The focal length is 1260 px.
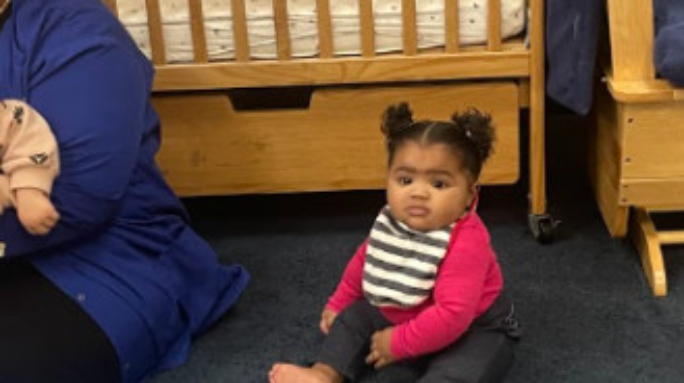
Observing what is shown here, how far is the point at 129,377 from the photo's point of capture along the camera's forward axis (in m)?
2.02

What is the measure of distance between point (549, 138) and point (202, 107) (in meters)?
0.97

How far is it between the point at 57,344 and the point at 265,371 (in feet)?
1.24

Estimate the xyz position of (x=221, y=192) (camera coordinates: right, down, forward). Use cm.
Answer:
(-24, 0, 251)

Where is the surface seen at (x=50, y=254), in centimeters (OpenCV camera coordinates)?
(-45, 10, 195)

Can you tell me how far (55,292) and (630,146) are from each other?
1032 millimetres

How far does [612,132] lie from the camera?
2.34 metres

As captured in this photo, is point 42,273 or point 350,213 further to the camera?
point 350,213

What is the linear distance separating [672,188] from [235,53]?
33.6 inches

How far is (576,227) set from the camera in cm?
256

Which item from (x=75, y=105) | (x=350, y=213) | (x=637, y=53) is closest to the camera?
(x=75, y=105)

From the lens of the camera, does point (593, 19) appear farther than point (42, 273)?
Yes

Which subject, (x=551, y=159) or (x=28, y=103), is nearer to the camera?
(x=28, y=103)

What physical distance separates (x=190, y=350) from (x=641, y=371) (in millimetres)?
761

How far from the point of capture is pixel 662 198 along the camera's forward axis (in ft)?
7.50

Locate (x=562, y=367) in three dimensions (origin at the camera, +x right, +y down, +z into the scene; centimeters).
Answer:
(37, 29, 208)

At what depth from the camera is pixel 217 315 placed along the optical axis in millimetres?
2236

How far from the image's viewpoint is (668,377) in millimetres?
2027

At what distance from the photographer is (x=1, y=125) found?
70.8 inches

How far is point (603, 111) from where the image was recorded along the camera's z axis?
242 cm

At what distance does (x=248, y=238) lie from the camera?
259 centimetres

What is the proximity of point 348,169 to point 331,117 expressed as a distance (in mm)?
113

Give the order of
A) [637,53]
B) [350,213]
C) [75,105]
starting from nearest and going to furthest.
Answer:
[75,105]
[637,53]
[350,213]
